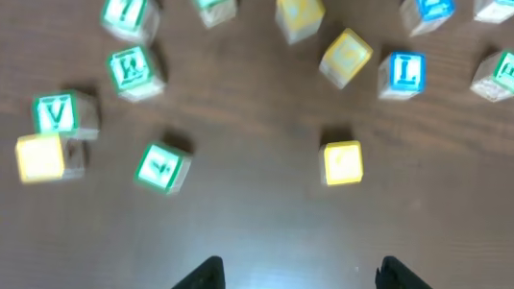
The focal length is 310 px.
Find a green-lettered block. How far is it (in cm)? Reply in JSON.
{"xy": [160, 173], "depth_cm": 24.1}
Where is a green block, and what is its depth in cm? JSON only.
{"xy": [513, 68], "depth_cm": 27.1}
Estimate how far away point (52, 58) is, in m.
0.26
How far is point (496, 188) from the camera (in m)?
0.30
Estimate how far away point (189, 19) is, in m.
0.27
